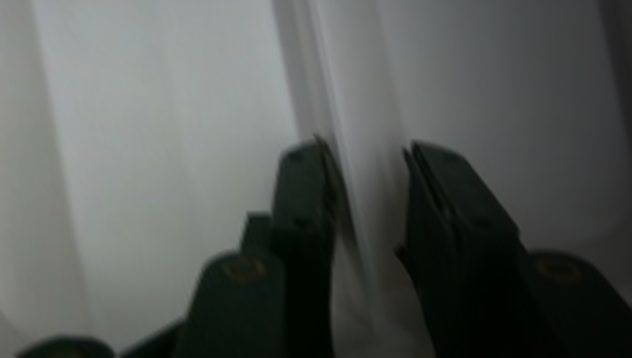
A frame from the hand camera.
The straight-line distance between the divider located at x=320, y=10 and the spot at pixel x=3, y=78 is 10.8 centimetres.
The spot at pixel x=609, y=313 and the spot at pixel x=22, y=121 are 17.5 centimetres apart.
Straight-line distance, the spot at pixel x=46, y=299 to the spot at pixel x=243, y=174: 7.4 centimetres.
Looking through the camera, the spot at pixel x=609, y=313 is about 6.2 centimetres away.
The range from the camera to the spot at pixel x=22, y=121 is 17.3 centimetres.
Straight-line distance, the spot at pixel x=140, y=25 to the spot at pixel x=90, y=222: 6.7 centimetres.
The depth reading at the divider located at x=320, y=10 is 17.2 centimetres.
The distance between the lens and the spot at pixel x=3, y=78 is 17.2 centimetres.
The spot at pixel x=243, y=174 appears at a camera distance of 17.2 centimetres.
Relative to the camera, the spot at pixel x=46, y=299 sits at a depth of 16.9 centimetres.
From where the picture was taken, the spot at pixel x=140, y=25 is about 17.3 centimetres away.
